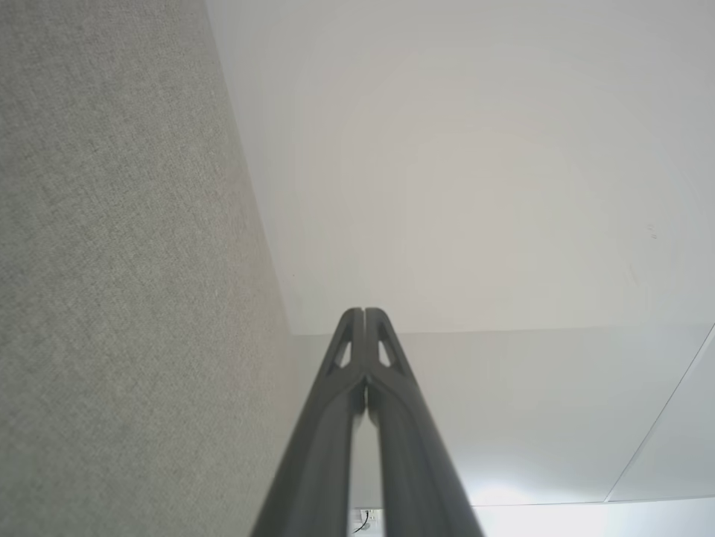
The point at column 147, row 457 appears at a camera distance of 7.9 in.
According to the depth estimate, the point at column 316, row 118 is 22.0 in from the camera.
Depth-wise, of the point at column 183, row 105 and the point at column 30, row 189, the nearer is the point at column 30, row 189.
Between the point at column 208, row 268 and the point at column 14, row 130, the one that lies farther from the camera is the point at column 208, row 268.
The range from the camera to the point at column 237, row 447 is 12.1 in.
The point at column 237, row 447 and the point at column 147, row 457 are 4.6 in apart.
